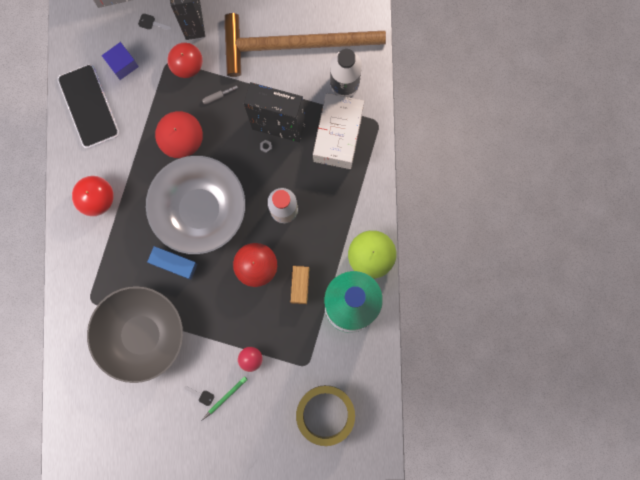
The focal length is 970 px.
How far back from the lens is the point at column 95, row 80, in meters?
1.74

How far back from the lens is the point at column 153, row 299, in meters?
1.67

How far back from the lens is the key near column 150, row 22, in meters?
1.76

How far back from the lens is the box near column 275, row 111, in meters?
1.55

